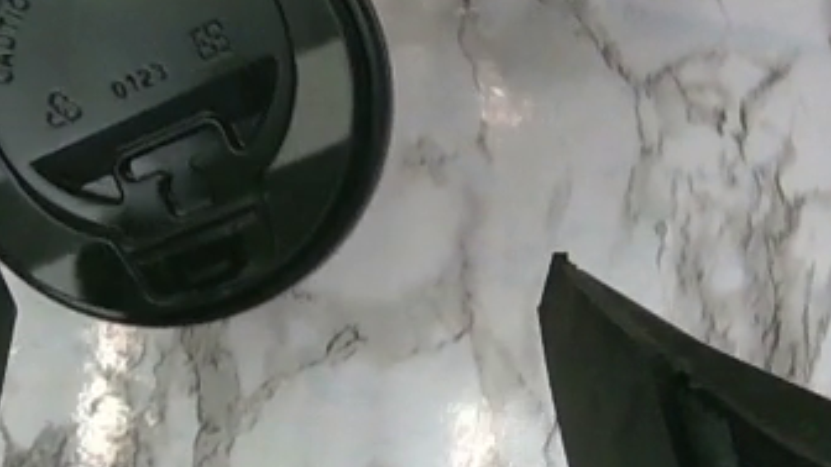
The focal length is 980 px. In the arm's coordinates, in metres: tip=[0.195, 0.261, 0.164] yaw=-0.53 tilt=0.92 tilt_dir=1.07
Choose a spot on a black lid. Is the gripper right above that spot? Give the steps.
Black lid: at (169, 77)
Going straight down, the gripper lands at: (284, 286)
Error right in the picture: about -0.021 m
Error up in the picture: about 0.038 m
Picture right, in the arm's axes = (cos(yaw), sin(yaw)) = (cos(-0.53), sin(-0.53)) = (0.863, -0.506)
Picture up, in the arm's axes = (-sin(yaw), cos(yaw)) = (0.506, 0.863)
Move = error right * picture right + error up * picture up = -0.021 * (0.863, -0.506) + 0.038 * (0.506, 0.863) = (0.001, 0.043) m
Target = tip + move = (0.195, 0.261) + (0.001, 0.043) = (0.196, 0.304) m
Length of the move = sqrt(0.001^2 + 0.043^2) = 0.043 m
Lined up (within 0.02 m)? 0.043 >= 0.02, so no
